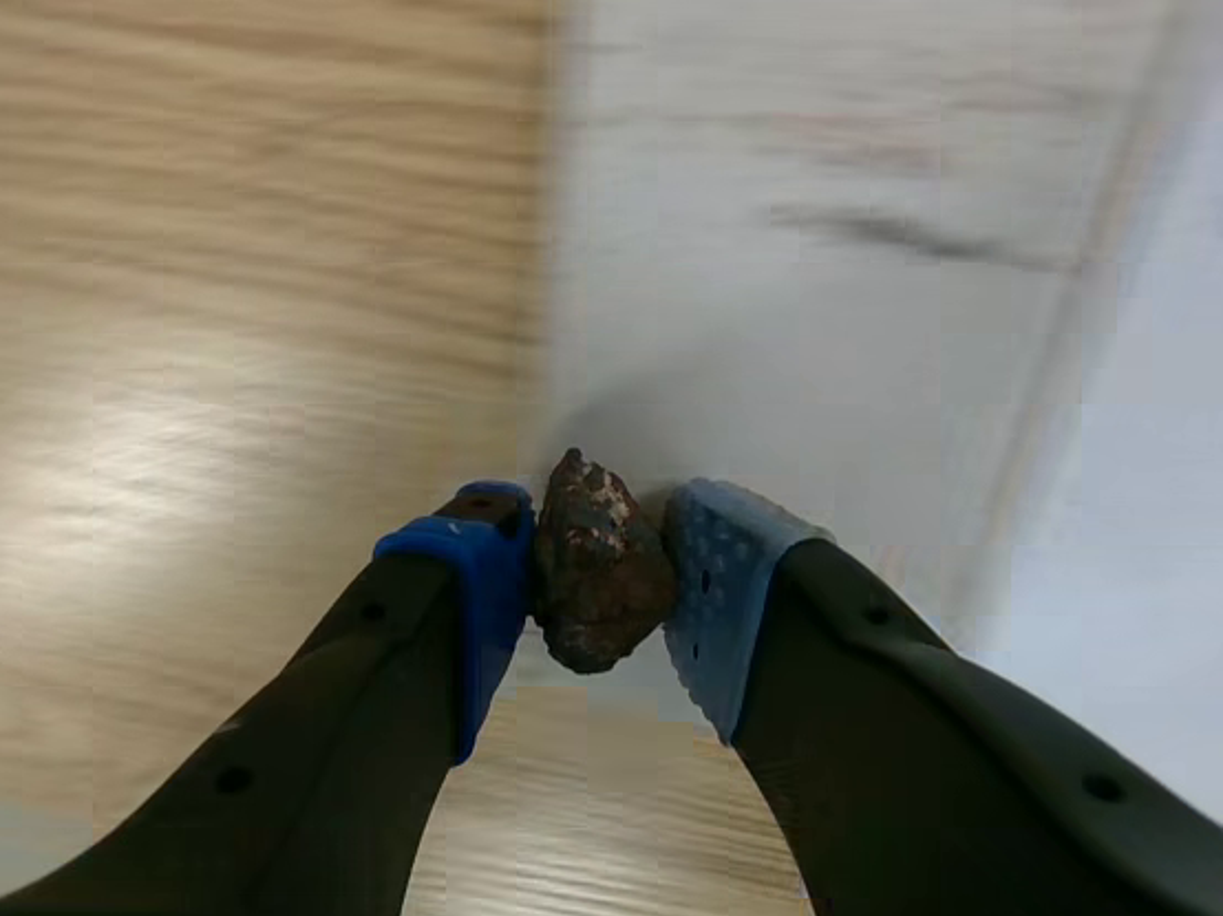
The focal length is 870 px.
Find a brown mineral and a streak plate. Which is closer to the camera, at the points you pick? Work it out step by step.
Brown mineral: at (594, 563), depth ≈ 12.6 cm
Streak plate: at (782, 356), depth ≈ 10.5 cm
Depths: 10.5 < 12.6
Answer: streak plate
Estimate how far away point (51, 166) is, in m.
0.128
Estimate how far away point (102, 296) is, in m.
0.135
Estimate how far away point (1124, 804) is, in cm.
7.0
